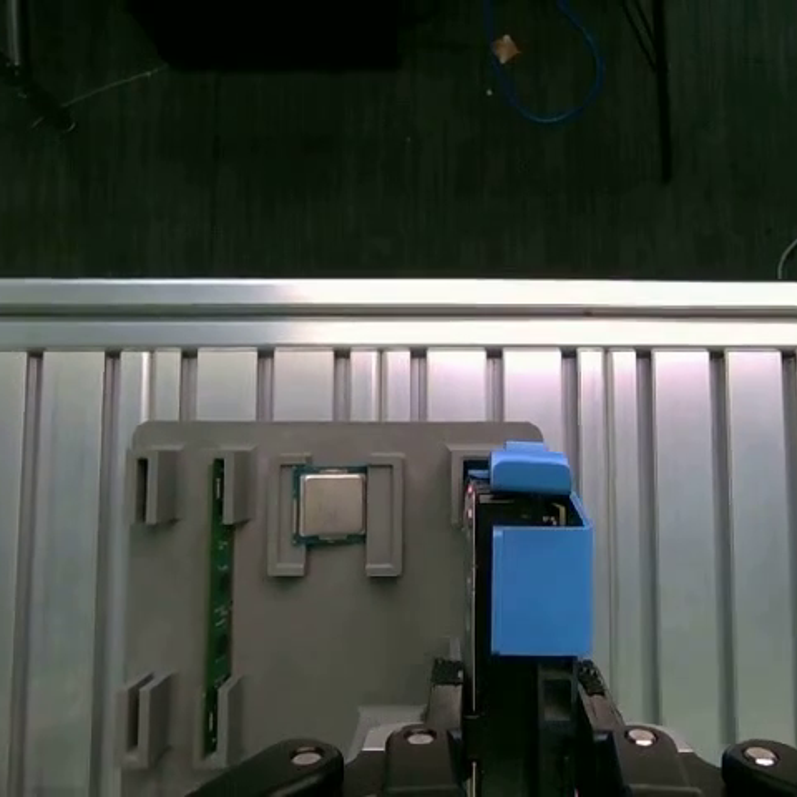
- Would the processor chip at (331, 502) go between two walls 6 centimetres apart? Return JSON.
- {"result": true}
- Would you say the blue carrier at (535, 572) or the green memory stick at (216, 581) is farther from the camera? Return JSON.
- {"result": "green memory stick"}
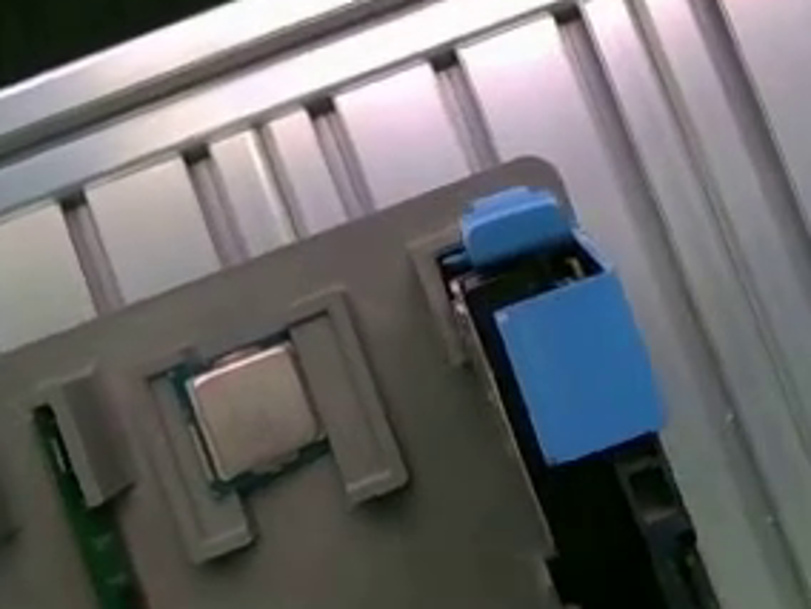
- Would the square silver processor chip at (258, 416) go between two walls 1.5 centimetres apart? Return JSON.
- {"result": false}
